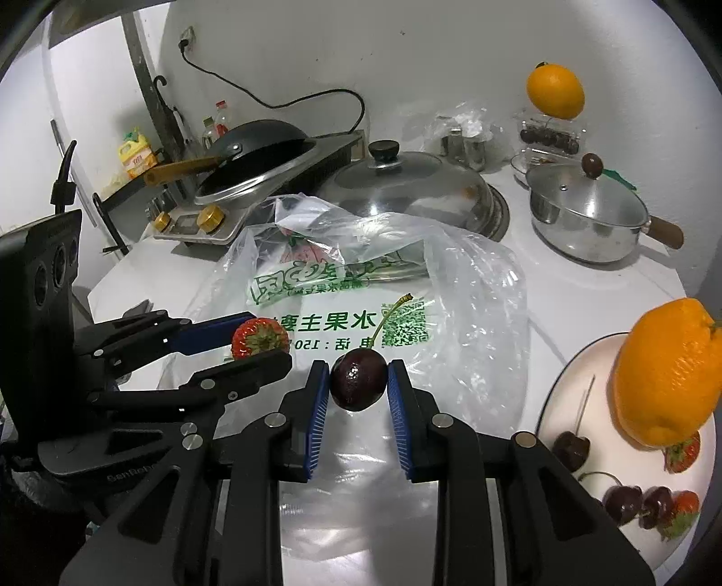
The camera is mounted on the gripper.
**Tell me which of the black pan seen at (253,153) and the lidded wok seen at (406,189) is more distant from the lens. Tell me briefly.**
the black pan

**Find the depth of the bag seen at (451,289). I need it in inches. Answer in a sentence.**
Its depth is about 6.2 in.

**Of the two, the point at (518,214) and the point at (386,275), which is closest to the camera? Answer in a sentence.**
It's the point at (386,275).

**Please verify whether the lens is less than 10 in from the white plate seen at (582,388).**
yes

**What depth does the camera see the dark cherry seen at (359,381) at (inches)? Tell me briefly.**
Depth: 4.4 in.

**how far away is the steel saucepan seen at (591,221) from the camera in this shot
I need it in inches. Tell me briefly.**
7.5 in, roughly.

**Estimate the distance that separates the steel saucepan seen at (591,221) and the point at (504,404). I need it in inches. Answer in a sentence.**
I get 8.2 in.

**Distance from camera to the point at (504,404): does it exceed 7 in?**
no

